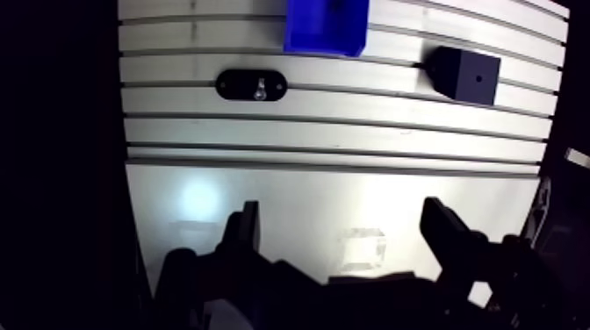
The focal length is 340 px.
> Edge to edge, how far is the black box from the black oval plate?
21.7 centimetres
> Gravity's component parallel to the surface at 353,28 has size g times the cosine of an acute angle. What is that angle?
11 deg
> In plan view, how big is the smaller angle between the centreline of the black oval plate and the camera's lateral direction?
2 deg
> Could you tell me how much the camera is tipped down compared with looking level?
69 deg
